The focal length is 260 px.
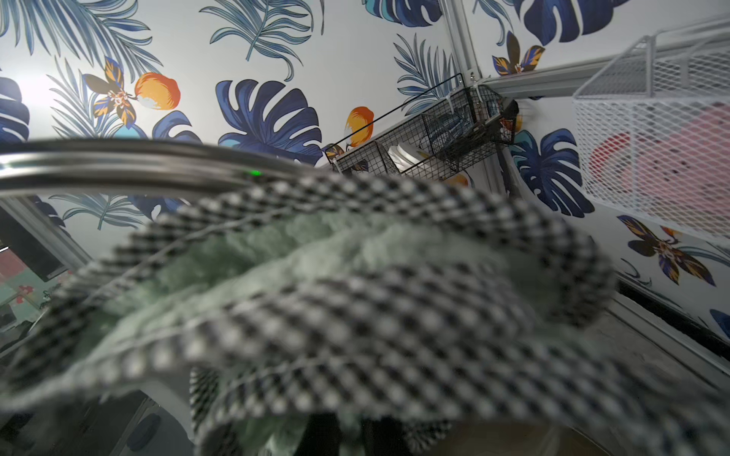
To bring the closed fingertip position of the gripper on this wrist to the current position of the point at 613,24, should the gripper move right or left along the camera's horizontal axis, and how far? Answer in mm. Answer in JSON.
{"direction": "right", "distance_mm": 314}

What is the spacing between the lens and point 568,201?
53.0cm

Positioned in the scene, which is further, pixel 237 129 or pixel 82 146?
pixel 237 129

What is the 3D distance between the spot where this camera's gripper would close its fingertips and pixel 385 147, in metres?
0.59

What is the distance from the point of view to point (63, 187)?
0.06 meters

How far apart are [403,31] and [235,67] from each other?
0.38 m

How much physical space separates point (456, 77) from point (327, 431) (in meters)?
0.70

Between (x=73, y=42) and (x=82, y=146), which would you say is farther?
(x=73, y=42)

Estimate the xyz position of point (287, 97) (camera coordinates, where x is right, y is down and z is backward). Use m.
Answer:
(-0.153, -0.270, -0.589)

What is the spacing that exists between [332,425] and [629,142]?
1.057ft

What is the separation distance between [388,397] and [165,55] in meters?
0.72

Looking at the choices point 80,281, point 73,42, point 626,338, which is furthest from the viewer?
point 73,42

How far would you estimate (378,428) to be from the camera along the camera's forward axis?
6.2 cm

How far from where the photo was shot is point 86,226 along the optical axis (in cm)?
63.1

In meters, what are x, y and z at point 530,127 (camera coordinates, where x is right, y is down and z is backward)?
(0.359, -0.182, -0.520)

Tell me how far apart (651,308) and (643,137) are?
0.45 m

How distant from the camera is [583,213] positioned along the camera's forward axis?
50.7cm

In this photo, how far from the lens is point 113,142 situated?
6.5 centimetres

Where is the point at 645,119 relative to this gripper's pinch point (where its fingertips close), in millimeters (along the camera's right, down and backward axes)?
(237, -129, -113)

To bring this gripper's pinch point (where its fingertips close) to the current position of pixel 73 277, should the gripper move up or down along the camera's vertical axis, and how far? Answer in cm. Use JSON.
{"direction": "up", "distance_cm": 3.9}

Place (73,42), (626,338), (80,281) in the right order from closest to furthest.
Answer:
(80,281)
(626,338)
(73,42)

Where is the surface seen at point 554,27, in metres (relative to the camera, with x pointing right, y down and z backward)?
(0.295, -0.268, -0.375)

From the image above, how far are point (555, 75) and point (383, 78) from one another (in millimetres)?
331

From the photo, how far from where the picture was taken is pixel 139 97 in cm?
55.2

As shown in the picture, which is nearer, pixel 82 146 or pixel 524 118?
pixel 82 146

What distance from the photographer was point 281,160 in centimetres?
6.7

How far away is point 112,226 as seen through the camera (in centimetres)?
63.8
